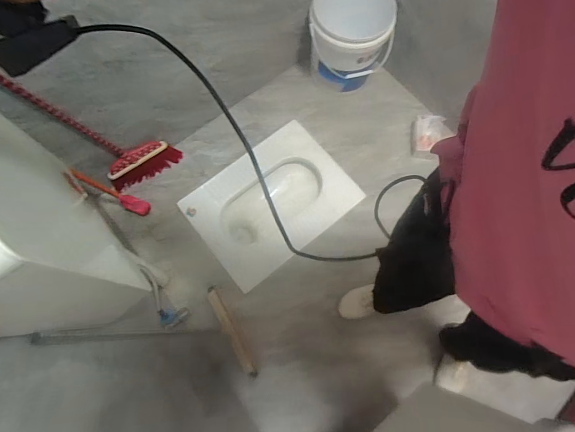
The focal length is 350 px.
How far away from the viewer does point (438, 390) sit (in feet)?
2.612

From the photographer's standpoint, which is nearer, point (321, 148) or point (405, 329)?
point (405, 329)

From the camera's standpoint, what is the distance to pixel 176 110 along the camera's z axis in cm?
123.5

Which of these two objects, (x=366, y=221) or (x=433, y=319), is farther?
(x=366, y=221)

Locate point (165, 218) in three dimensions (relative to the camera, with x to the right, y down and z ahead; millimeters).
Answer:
(-454, 9, 1298)

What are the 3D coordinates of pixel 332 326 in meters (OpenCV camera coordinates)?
(0.154, 0.378, 1.201)

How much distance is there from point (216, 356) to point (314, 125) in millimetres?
935

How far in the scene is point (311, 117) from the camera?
4.706 ft

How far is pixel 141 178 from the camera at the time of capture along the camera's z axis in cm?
133.1

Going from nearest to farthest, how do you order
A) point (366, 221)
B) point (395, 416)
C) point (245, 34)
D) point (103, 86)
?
1. point (395, 416)
2. point (103, 86)
3. point (245, 34)
4. point (366, 221)

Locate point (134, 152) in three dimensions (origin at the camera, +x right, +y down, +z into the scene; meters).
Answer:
(-0.539, -0.225, 1.234)

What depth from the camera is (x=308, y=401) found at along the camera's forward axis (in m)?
1.136

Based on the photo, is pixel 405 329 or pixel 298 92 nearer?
pixel 405 329

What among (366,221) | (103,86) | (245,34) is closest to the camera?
(103,86)

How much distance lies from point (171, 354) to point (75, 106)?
765mm

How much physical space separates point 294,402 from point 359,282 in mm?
442

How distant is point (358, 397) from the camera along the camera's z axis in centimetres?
113.5

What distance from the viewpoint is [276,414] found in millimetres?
1115

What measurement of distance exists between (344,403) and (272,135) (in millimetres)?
996

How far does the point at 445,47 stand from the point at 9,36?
4.386 ft

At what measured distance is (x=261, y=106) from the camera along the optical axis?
4.692 ft

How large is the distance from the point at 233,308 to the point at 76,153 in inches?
27.70

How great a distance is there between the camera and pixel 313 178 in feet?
4.543
